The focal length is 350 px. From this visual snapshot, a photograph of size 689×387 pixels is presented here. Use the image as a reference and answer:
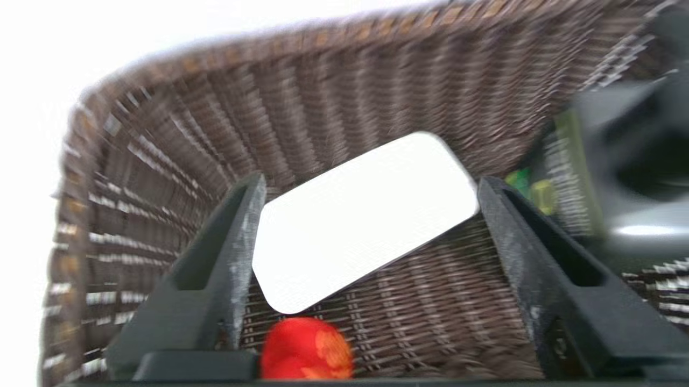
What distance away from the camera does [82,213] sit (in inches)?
5.36

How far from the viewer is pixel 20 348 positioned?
22.5 centimetres

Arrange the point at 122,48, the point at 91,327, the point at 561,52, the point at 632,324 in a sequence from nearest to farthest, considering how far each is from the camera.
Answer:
the point at 632,324, the point at 91,327, the point at 561,52, the point at 122,48

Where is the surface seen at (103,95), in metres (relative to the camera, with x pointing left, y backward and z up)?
(0.108, -0.155, 0.045)

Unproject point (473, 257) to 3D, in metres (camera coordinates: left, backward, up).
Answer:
(-0.082, -0.219, -0.039)

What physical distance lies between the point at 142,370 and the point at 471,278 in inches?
7.61

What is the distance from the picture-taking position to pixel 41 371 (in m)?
0.114

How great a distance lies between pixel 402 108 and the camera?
0.207 m

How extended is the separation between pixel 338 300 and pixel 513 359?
101 millimetres

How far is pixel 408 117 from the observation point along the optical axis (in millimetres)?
214

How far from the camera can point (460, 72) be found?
19.2 centimetres

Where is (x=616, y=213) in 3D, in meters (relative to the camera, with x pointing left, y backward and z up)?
(-0.093, -0.117, -0.006)

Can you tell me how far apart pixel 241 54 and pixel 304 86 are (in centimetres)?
3.5

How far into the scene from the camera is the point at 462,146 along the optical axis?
24.6 cm

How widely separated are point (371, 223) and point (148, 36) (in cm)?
21.1

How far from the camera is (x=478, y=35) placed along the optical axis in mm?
172

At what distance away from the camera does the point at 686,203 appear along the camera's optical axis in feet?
0.377

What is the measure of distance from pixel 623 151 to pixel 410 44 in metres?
0.100

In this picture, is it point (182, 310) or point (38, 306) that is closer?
point (182, 310)

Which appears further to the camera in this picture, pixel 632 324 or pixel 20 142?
pixel 20 142

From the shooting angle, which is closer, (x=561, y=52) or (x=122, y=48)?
(x=561, y=52)

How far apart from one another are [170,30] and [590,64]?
27.4 centimetres

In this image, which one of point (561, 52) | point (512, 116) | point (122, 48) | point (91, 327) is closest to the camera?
point (91, 327)
